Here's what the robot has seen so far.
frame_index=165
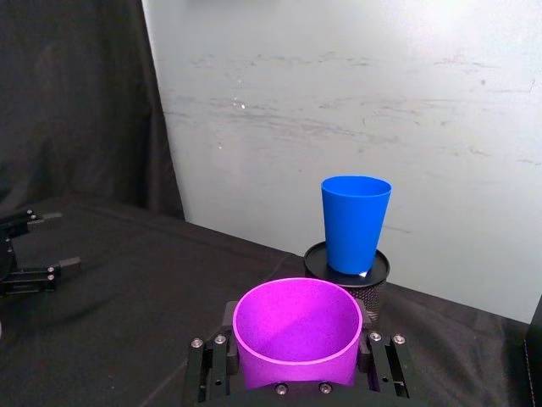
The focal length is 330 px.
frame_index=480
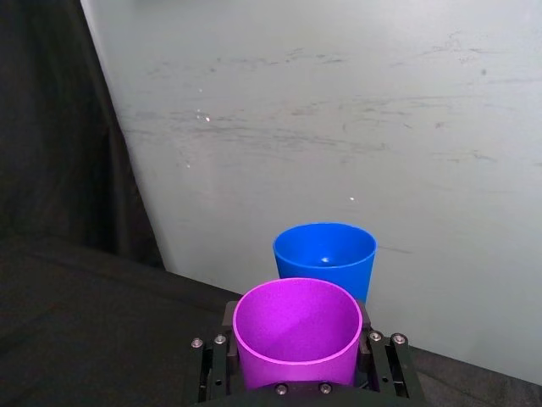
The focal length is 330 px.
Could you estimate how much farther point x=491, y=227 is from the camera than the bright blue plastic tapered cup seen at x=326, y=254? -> The extra depth of point x=491, y=227 over the bright blue plastic tapered cup seen at x=326, y=254 is 27.0 cm.
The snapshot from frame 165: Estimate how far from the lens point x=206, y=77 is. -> Judging by eye, point x=206, y=77 is 86.1 cm from the camera.
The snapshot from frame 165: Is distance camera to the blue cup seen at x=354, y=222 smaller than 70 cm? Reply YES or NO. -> YES
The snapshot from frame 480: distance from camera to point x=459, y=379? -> Point x=459, y=379 appears at a camera distance of 30.7 cm.
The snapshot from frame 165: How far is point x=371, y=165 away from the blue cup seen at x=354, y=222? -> The distance of point x=371, y=165 from the blue cup seen at x=354, y=222 is about 44.1 cm.
